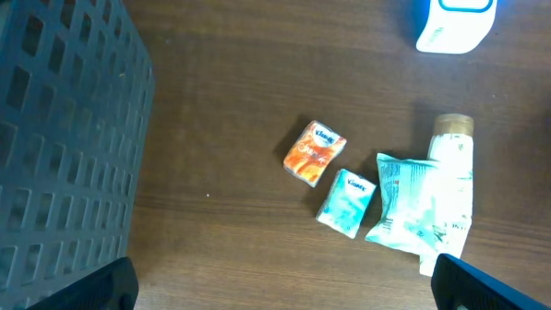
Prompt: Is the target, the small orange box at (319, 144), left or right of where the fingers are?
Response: Going by the photo, right.

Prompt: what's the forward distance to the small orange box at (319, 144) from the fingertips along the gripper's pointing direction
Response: 29.8 cm along the approach axis.

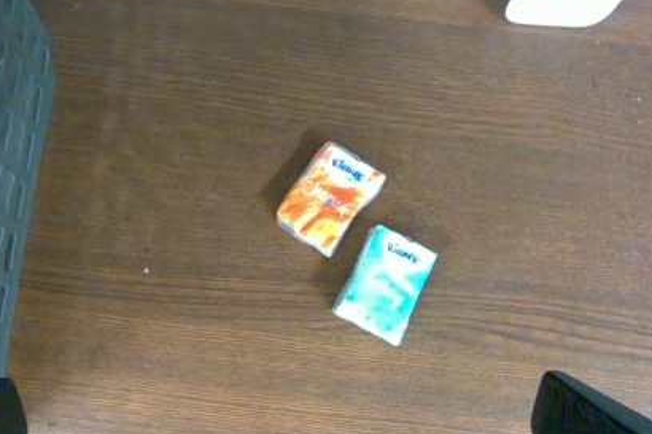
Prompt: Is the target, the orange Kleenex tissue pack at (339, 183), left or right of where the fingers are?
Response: Going by the photo, right.

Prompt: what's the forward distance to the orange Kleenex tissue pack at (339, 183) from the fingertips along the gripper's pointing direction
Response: 30.1 cm along the approach axis.

